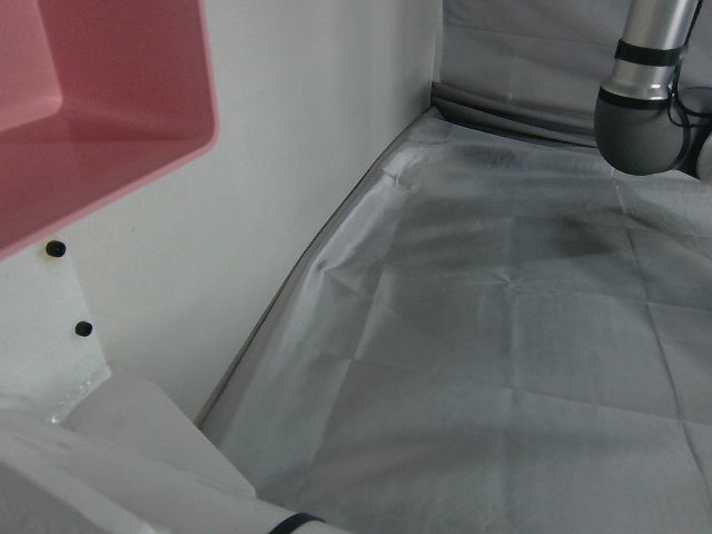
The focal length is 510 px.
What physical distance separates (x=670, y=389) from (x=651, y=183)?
1.901 ft

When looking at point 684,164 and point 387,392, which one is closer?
point 387,392

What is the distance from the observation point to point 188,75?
0.902 ft

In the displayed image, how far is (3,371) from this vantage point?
0.971ft

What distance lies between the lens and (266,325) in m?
0.617

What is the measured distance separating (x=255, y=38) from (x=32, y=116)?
0.256 meters

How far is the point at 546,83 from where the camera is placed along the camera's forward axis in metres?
1.188

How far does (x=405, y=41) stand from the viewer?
0.977 metres

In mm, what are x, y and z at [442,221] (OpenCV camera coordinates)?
(143, -76, 867)

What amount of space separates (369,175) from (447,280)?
27.0cm

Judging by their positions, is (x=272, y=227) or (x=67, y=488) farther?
(x=272, y=227)

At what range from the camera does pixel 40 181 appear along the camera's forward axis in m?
0.232

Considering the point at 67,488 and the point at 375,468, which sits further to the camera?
the point at 375,468

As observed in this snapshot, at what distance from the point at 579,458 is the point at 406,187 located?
22.03 inches

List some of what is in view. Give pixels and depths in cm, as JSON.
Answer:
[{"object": "grey curtain", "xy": [524, 278], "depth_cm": 75.6}]

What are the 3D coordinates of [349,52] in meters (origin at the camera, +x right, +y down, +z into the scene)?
(-0.011, -0.301, 0.721)

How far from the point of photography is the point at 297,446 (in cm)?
51.5

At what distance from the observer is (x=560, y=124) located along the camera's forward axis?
3.974 feet
